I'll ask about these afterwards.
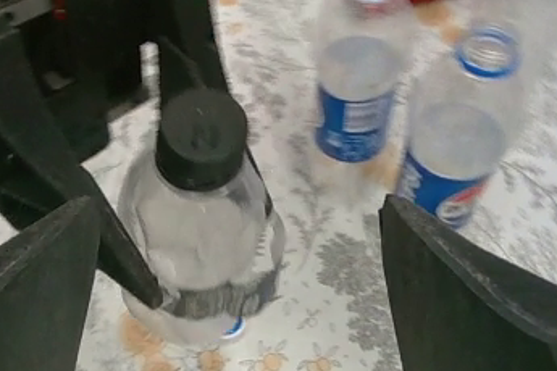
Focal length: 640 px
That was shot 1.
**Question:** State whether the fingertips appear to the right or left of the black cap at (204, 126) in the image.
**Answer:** Right

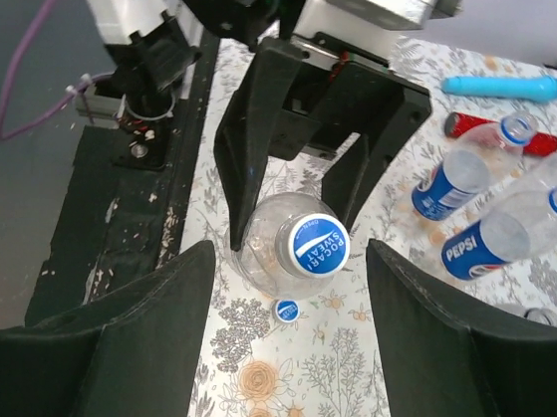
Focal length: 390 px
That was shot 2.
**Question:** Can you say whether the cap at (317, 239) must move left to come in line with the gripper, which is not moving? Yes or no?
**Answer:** Yes

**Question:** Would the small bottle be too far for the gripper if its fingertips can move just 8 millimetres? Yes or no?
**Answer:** Yes

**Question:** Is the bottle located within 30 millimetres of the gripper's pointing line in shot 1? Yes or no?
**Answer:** No

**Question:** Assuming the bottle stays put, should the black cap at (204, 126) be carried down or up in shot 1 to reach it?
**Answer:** Down

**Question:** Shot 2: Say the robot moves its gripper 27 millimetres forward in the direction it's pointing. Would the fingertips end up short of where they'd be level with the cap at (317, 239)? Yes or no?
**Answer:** No

